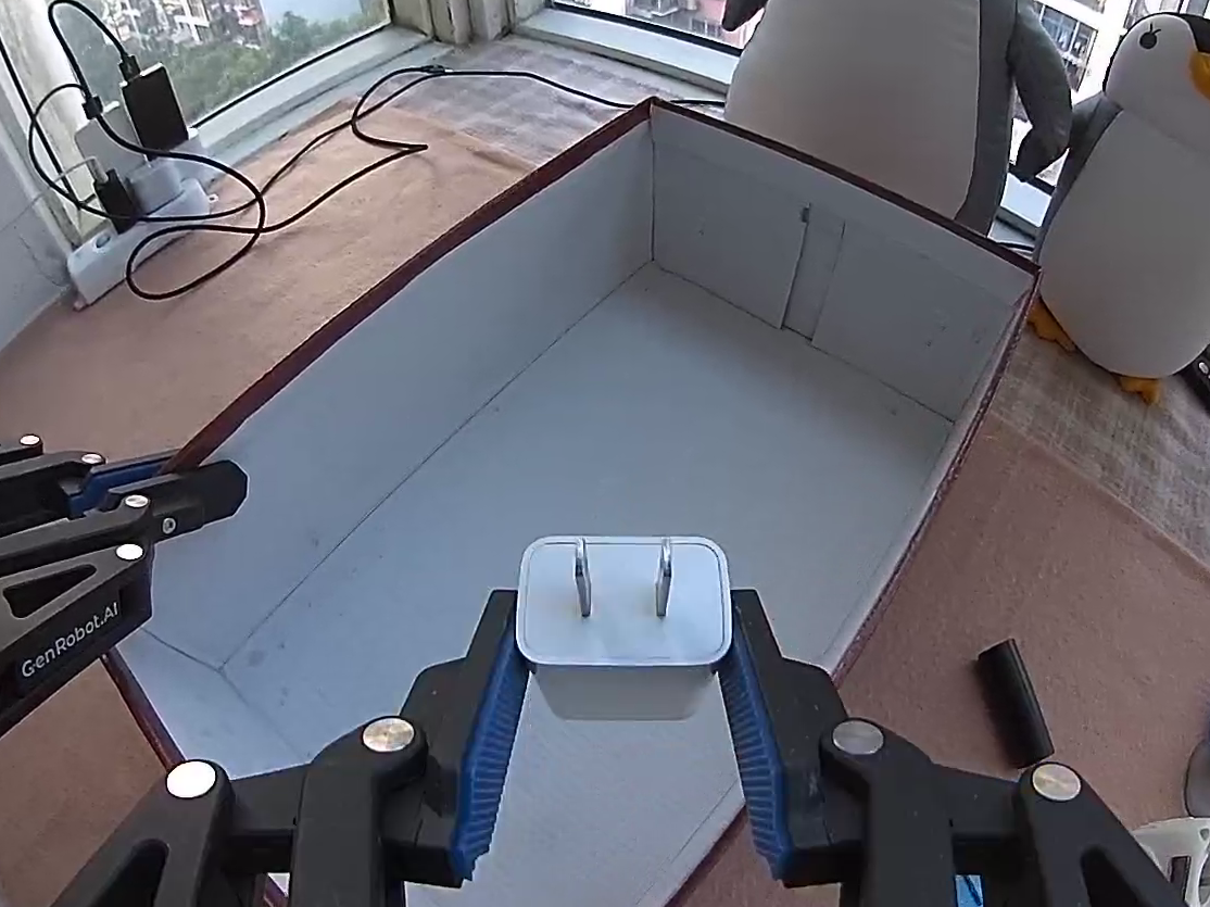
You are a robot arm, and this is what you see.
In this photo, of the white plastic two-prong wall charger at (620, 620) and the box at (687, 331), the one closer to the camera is the white plastic two-prong wall charger.
